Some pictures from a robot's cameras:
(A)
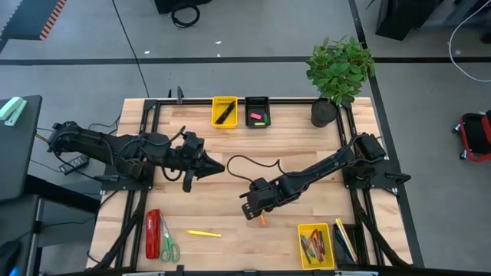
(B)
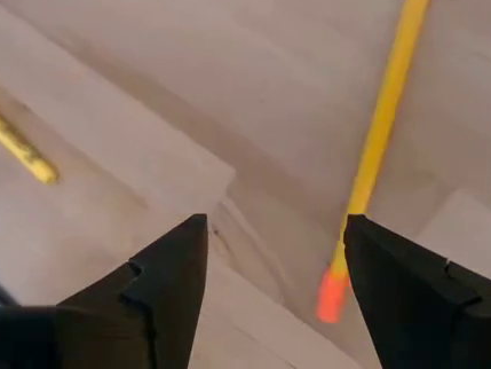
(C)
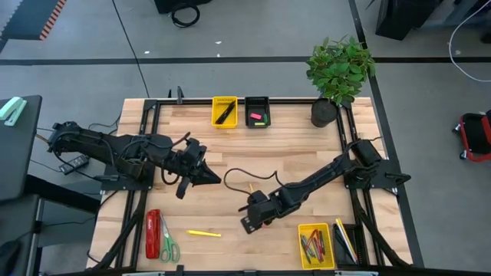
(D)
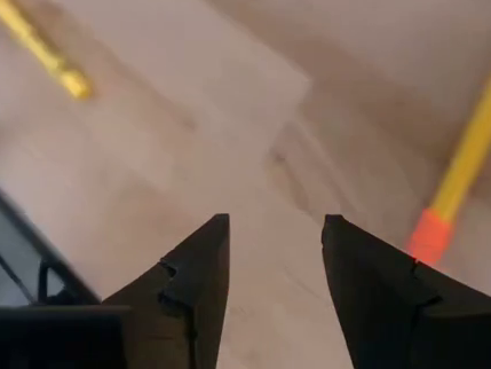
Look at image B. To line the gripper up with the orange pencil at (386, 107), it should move 4.2 centimetres right and 2.8 centimetres up.
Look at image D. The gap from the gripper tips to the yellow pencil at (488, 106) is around 7.3 centimetres.
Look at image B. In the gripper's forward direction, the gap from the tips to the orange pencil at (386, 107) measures 4.1 centimetres.
